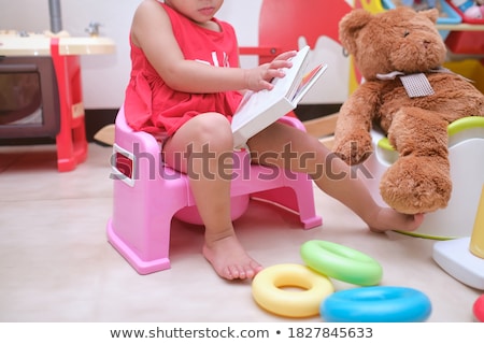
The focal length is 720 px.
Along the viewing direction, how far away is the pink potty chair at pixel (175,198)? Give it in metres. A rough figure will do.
That's 1.3 m.
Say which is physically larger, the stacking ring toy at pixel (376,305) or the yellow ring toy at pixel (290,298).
That would be the stacking ring toy.
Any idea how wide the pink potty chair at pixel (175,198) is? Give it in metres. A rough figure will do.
roughly 0.4 m
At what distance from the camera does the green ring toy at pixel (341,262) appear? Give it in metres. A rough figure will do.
1.2 m from the camera.
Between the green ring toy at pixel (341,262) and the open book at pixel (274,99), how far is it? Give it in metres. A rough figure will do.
Roughly 0.3 m in a straight line.
